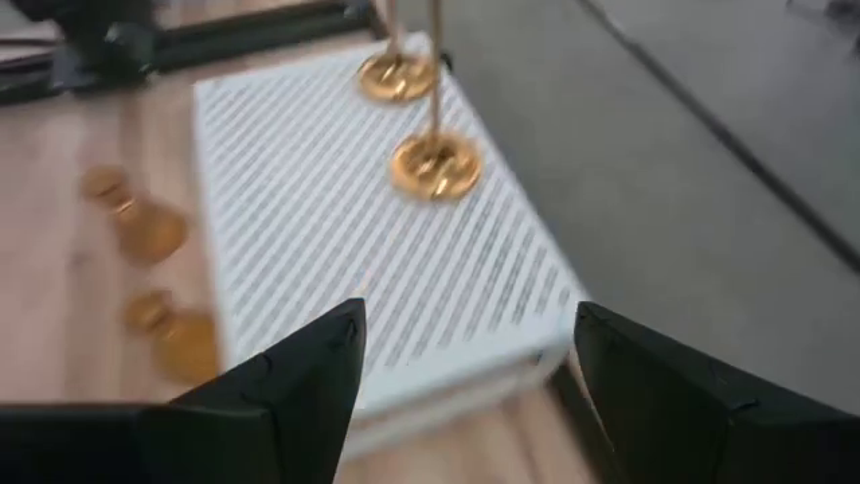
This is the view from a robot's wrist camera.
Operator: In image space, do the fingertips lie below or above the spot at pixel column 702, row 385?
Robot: above
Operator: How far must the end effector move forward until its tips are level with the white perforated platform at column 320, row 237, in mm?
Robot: 184
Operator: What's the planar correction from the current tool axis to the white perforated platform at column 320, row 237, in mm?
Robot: left by 86, down by 44
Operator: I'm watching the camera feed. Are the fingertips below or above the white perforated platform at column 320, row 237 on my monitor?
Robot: below
